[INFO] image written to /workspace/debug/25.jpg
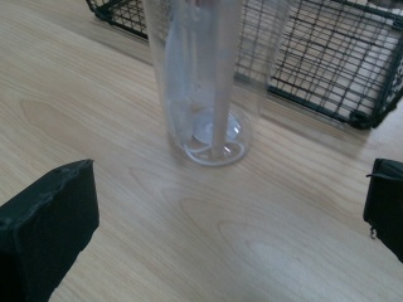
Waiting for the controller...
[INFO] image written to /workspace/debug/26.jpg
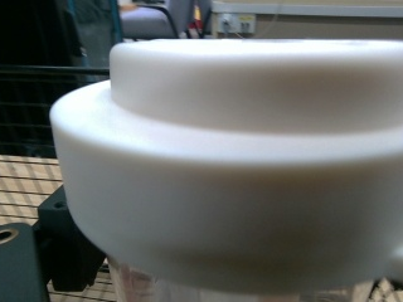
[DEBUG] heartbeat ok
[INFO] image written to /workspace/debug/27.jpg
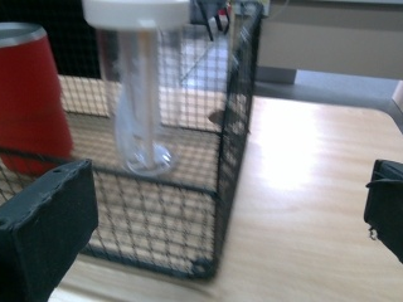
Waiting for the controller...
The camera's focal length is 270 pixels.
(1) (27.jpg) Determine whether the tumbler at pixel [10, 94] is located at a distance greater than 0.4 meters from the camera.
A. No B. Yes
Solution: A.
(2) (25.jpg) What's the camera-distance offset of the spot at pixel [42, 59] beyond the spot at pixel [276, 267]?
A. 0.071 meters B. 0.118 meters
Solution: B.
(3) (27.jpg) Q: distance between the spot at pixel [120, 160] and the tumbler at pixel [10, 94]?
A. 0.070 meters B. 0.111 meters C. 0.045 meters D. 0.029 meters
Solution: B.
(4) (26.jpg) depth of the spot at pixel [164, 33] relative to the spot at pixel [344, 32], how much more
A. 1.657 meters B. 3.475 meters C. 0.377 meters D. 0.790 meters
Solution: A.
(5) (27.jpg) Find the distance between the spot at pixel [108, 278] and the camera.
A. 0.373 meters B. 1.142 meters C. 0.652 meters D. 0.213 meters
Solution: D.
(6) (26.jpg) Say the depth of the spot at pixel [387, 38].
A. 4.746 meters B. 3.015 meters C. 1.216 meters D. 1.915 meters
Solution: C.
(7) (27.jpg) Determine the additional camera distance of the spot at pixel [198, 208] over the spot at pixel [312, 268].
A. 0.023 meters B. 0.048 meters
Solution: B.
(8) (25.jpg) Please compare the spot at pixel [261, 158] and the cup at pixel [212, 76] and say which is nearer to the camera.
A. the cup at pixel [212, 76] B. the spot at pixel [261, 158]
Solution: A.
